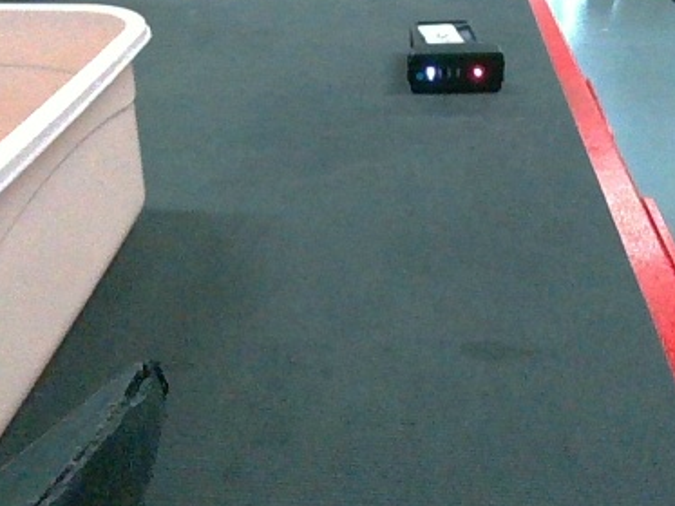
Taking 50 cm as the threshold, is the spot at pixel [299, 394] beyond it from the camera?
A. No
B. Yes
A
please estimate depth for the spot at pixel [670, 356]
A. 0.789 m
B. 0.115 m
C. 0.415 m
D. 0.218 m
C
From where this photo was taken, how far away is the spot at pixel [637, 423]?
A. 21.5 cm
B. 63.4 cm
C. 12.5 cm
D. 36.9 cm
D
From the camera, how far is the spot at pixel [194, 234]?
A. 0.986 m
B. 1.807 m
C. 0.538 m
C
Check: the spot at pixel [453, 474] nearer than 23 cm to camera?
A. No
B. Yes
A
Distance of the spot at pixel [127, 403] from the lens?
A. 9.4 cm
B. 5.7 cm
A
